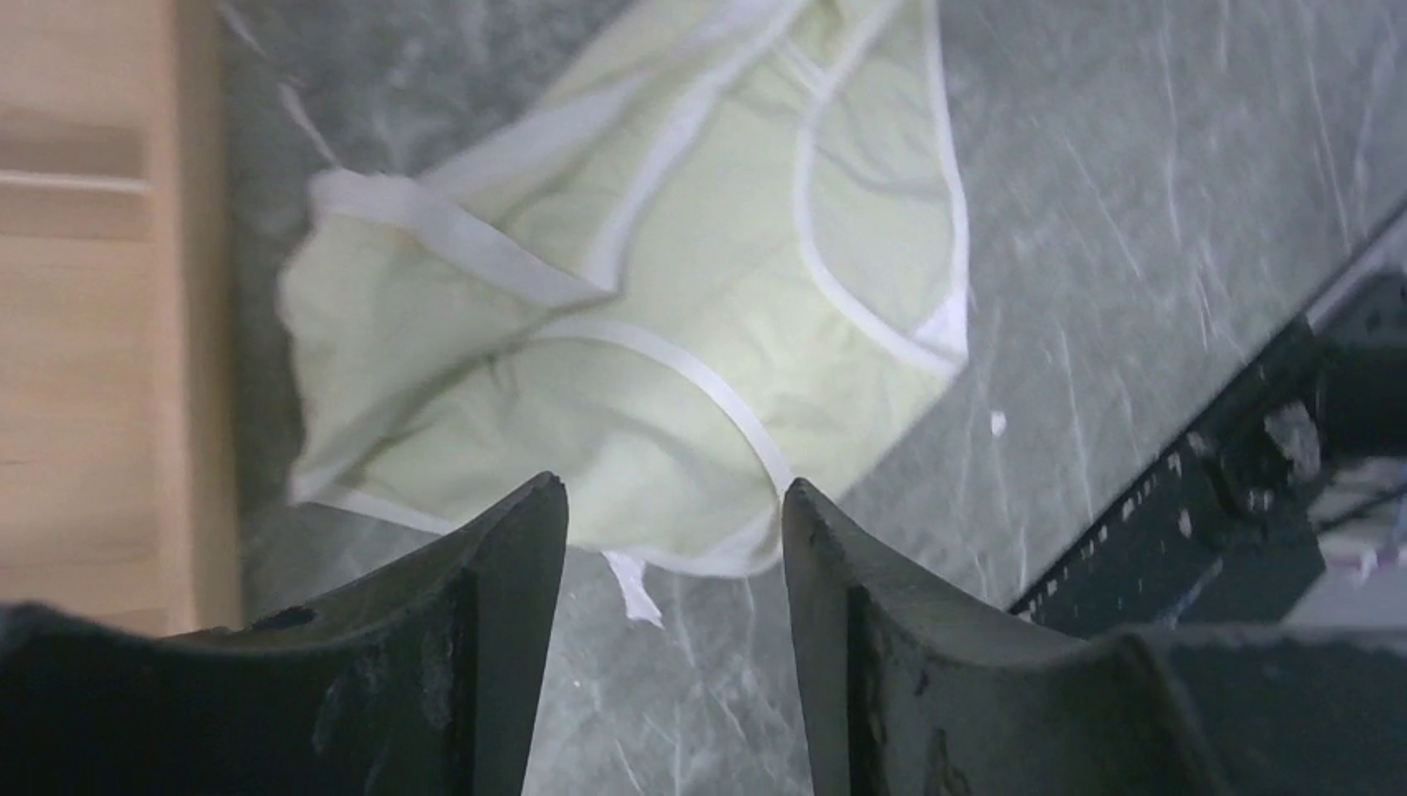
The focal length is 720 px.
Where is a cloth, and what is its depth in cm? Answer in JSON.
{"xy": [642, 307], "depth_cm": 25.9}
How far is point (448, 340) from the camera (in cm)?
23.4
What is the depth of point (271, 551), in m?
0.215
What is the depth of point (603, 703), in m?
0.253
